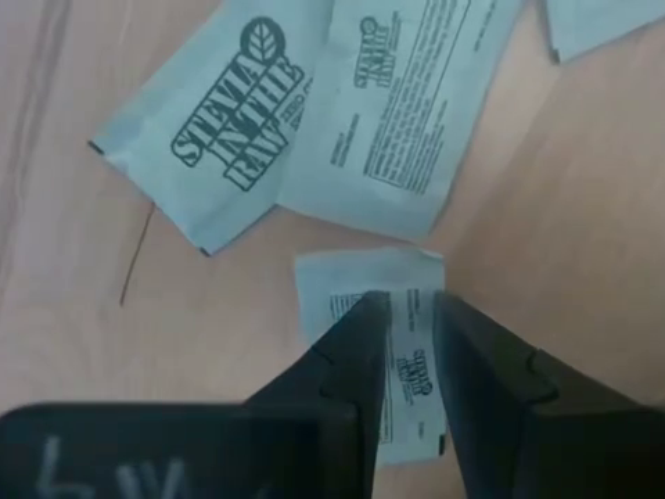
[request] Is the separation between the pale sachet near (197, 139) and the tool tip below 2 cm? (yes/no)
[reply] No.
